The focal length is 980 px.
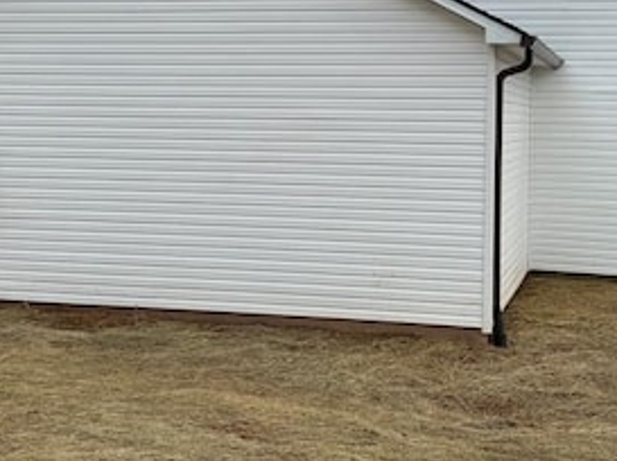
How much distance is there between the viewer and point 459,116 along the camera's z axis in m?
7.77

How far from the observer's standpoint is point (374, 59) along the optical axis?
26.1ft

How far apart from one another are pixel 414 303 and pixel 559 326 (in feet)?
4.56

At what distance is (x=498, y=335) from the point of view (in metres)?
7.77

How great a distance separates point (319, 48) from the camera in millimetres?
8112

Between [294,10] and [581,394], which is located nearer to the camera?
[581,394]

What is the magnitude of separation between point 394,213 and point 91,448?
3418 millimetres

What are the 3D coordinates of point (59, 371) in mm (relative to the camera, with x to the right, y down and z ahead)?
(-1686, 943, 7032)

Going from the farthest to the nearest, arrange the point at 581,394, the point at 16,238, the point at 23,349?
the point at 16,238 → the point at 23,349 → the point at 581,394

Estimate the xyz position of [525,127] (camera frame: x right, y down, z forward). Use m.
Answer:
(2.31, -1.09, 10.19)

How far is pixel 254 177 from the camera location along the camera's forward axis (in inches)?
330

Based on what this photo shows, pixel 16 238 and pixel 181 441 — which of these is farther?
pixel 16 238

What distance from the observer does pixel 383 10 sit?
25.9ft

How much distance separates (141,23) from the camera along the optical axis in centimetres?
854

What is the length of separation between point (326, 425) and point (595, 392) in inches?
76.2

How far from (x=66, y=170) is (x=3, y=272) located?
1098 mm

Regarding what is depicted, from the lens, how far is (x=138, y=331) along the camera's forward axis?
823cm

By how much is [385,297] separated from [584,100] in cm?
406

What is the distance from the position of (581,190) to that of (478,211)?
346cm

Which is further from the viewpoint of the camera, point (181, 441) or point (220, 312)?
point (220, 312)

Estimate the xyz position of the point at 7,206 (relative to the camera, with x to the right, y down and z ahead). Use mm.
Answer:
(-2659, -234, 8987)

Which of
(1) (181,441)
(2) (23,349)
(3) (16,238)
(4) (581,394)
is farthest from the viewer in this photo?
(3) (16,238)

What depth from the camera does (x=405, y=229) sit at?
8.00 meters
